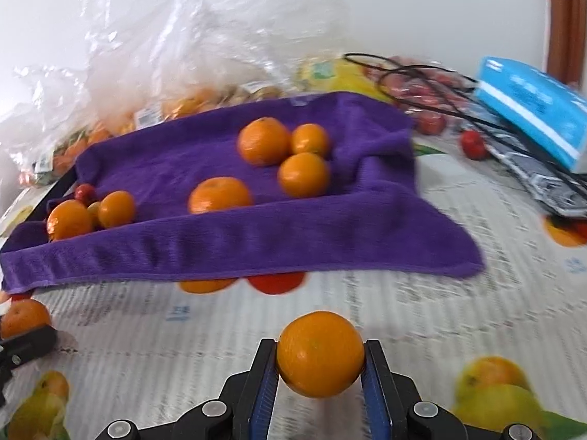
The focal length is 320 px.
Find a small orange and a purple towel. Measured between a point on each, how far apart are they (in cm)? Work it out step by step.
Small orange: at (303, 176), depth ≈ 20.2 cm
Purple towel: at (372, 221), depth ≈ 16.1 cm
Difference across the image ≈ 5.2 cm
Depth difference = 20.2 - 16.1 = 4.1 cm
Distance = √(difference across the image² + depth difference²) = √(5.2² + 4.1²) = 6.6 cm
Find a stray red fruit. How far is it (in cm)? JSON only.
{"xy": [473, 146], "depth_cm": 24.7}
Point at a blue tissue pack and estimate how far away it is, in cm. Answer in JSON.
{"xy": [579, 153], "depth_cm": 19.2}
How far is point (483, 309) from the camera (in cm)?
15.0
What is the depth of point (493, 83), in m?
0.26
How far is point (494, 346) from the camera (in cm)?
13.5
